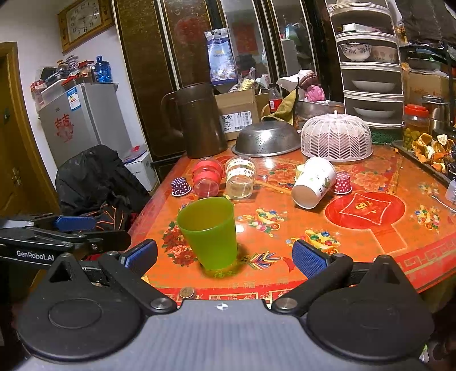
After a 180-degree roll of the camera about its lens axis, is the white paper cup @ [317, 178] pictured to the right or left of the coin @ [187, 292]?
Left

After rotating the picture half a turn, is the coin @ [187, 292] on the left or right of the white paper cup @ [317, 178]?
Right

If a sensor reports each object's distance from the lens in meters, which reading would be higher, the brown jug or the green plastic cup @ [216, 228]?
The brown jug

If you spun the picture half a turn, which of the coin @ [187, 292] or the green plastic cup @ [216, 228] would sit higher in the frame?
The coin

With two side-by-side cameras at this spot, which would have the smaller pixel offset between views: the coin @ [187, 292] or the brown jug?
The brown jug

